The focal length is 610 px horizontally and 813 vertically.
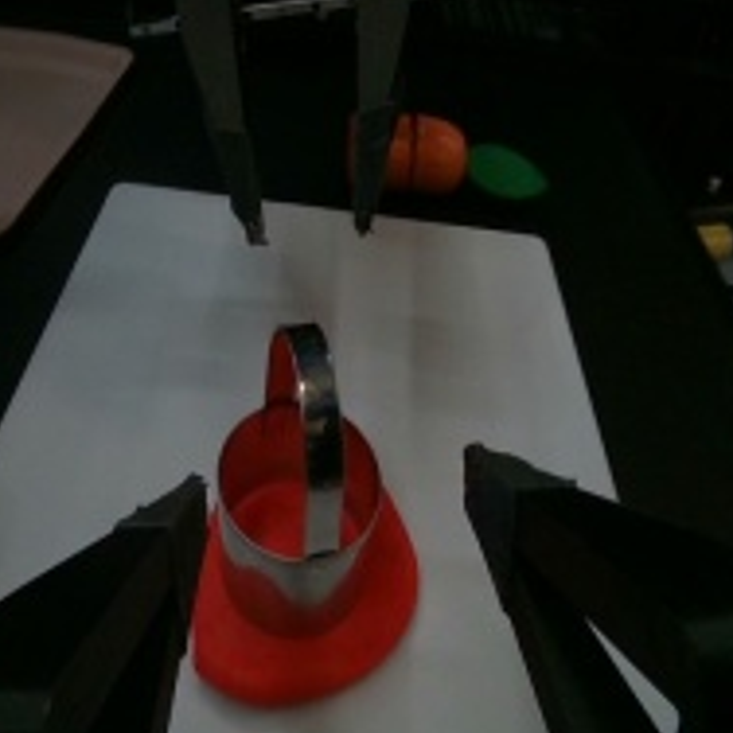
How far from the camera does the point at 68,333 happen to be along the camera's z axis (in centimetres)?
28.1

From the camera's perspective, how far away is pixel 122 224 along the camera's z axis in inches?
13.28

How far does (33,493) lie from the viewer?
0.746ft

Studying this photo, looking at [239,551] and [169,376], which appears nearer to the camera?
[239,551]

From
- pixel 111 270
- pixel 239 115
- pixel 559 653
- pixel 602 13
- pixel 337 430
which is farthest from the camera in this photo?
pixel 602 13

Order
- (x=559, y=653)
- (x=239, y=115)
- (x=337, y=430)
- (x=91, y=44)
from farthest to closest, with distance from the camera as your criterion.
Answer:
(x=91, y=44)
(x=239, y=115)
(x=337, y=430)
(x=559, y=653)

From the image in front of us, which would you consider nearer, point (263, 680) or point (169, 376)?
point (263, 680)

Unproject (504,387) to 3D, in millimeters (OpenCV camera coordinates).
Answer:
(66, 8, 296)

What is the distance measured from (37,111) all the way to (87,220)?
0.112m

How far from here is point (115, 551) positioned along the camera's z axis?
99mm

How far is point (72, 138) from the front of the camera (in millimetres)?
371

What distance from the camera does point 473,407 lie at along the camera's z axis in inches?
11.26

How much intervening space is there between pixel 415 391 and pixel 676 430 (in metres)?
0.124

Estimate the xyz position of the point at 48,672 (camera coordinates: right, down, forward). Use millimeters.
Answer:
(-39, 28, 70)

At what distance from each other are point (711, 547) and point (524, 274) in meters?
0.271

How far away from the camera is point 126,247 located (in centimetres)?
32.5

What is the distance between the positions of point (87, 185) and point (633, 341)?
1.040 ft

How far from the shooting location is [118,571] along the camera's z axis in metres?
0.093

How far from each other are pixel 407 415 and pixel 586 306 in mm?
128

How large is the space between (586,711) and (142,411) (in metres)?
0.205

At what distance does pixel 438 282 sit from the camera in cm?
33.9

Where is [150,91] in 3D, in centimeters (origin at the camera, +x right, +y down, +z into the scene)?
(-15.8, -15.0, 43.7)

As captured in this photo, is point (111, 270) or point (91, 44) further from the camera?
point (91, 44)
